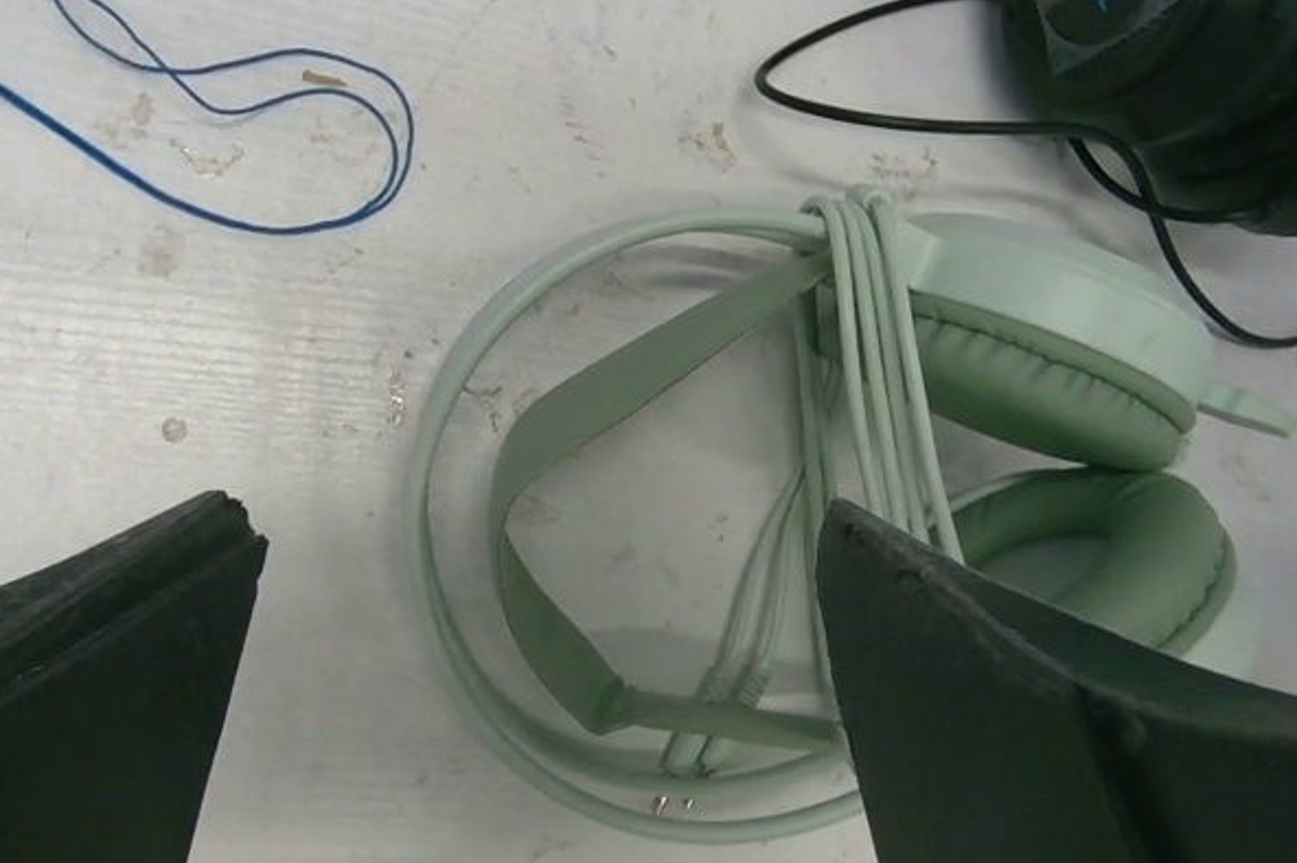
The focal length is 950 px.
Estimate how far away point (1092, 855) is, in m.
0.07
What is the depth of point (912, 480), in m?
0.24
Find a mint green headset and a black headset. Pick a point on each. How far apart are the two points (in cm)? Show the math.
Mint green headset: at (969, 318), depth ~ 23.5 cm
Black headset: at (1252, 9), depth ~ 25.9 cm
Offset across the image ~ 12.6 cm
Depth offset = 25.9 - 23.5 = 2.4 cm
Straight-line distance = sqrt(offset across the image**2 + depth offset**2) = sqrt(12.6**2 + 2.4**2) = 12.8 cm
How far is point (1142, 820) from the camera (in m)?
0.06
